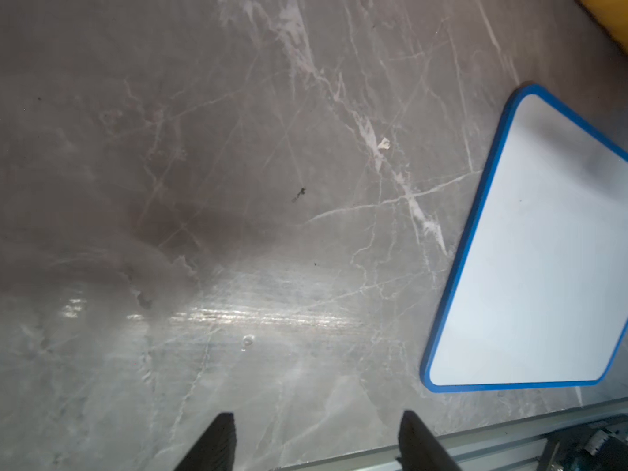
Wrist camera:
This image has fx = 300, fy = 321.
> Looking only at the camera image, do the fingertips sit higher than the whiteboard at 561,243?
no
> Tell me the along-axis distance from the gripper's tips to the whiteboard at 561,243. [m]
roughly 0.168 m
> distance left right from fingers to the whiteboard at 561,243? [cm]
20.7 cm to the right
